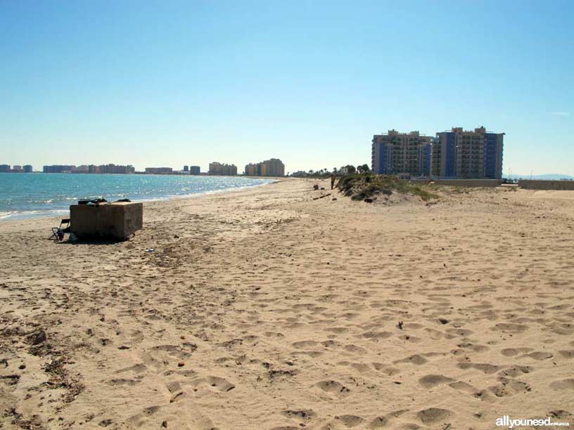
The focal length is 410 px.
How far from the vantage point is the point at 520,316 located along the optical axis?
4684 millimetres

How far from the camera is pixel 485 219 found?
13.1 m

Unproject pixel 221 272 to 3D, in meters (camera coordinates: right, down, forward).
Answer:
(-1.18, 1.05, 7.40)

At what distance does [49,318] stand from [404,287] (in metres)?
4.74

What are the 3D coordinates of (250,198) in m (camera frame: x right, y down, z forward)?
(-3.17, -1.45, 35.78)

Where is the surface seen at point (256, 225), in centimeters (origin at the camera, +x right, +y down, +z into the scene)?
(-106, 38, 1412)

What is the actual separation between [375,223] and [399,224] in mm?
916

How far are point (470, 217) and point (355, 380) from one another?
1183 centimetres

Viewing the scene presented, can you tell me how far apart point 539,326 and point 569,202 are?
67.4 feet

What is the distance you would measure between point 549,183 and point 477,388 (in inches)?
1629

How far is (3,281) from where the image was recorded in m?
6.78

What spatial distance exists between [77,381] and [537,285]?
582 centimetres

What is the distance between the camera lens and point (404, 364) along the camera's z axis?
3740 mm

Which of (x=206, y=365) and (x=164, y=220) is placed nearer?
(x=206, y=365)

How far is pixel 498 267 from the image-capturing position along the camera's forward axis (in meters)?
6.92

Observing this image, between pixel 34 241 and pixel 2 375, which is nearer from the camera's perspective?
pixel 2 375

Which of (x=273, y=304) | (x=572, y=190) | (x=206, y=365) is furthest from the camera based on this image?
(x=572, y=190)

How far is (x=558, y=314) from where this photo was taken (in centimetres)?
468

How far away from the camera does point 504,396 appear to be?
3131 millimetres

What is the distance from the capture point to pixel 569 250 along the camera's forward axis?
790cm

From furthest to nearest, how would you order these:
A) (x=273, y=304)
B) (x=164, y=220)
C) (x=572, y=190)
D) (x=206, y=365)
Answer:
1. (x=572, y=190)
2. (x=164, y=220)
3. (x=273, y=304)
4. (x=206, y=365)

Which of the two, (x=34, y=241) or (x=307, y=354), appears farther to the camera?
(x=34, y=241)

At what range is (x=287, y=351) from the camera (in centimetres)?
408
